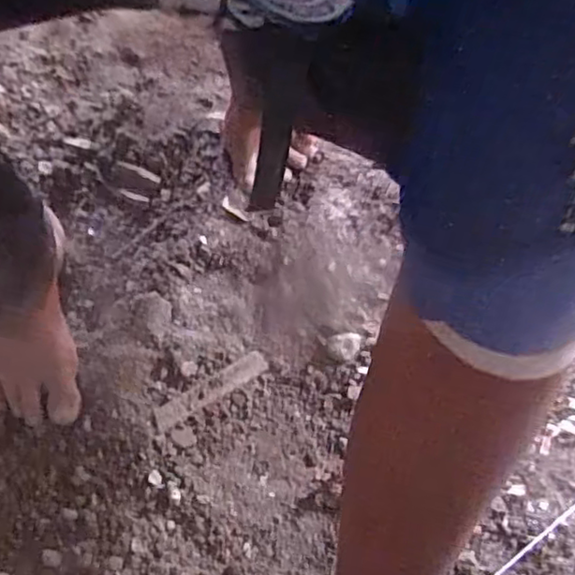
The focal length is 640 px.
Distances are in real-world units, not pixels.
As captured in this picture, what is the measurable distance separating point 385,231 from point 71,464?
1.273ft

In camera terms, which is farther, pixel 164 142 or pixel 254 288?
pixel 164 142

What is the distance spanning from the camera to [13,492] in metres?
0.530

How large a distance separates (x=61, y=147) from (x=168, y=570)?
45.4 centimetres

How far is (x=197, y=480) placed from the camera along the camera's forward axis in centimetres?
56.3

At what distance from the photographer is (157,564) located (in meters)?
0.524

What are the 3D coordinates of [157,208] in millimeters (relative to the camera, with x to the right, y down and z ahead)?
(-140, -81, 691)

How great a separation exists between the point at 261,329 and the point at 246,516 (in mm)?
183

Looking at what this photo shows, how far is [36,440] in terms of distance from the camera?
55.3cm

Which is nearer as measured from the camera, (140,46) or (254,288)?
(254,288)

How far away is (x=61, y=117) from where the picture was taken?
2.381ft

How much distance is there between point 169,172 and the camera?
0.706m

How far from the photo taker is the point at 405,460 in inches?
13.03

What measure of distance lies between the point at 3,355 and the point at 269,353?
0.254m

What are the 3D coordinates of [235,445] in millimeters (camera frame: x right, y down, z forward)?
(-50, 148, 585)

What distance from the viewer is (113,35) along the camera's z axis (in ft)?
2.500

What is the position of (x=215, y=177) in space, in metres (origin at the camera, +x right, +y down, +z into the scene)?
(-0.080, -0.112, 0.704)

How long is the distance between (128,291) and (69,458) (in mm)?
178

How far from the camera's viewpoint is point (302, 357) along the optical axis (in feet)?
2.071

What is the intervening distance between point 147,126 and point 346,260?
0.262 m
